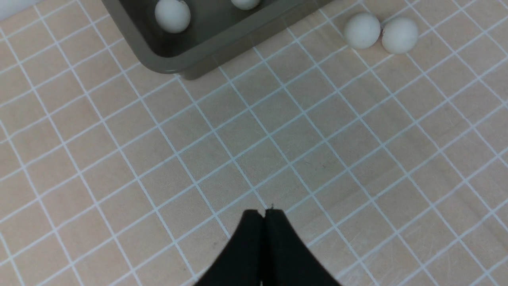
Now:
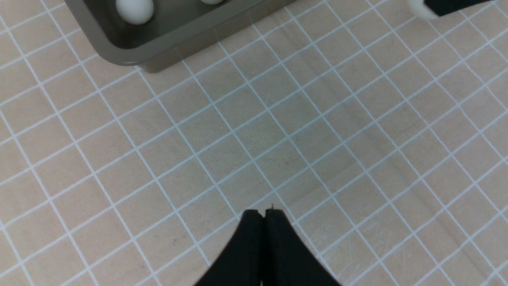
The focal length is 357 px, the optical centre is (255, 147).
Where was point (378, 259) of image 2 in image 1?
[421, 265]
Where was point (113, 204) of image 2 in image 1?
[156, 208]
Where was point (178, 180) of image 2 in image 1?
[216, 184]
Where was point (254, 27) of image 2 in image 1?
[288, 30]
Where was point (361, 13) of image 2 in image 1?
[398, 12]
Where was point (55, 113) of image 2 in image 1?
[101, 120]
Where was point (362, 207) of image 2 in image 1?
[403, 212]
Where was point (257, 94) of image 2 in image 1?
[293, 97]
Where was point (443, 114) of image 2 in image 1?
[488, 114]
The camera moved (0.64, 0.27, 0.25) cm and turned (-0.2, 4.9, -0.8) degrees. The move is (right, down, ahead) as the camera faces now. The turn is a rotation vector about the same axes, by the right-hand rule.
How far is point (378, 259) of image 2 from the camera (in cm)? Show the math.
Match in image 1: (421, 265)
Lens distortion: small
Without the rotation = (421, 265) rotated by (0.2, -4.9, 0.8) degrees = (383, 262)
Shift in x = 383 − 378 = 5 px, too small to triangulate
Estimated depth ≈ 36.7 cm
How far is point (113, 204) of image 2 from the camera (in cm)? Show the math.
Match in image 1: (156, 208)
Lens distortion: small
Without the rotation = (156, 208) rotated by (0.2, -4.9, 0.8) degrees = (121, 207)
Shift in x = 121 − 113 = 8 px, too small to triangulate
Estimated depth ≈ 35.9 cm
